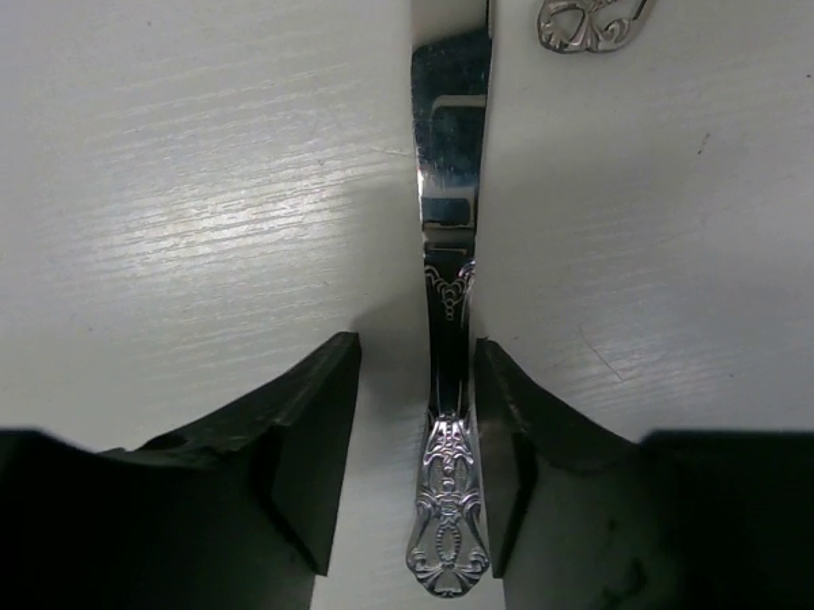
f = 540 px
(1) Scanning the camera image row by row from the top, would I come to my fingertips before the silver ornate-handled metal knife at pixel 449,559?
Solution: Yes.
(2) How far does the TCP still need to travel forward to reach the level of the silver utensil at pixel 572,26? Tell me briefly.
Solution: 4.9 cm ahead.
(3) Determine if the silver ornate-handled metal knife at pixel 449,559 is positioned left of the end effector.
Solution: No
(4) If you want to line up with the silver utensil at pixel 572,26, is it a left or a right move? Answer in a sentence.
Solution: It's right for the silver utensil at pixel 572,26.
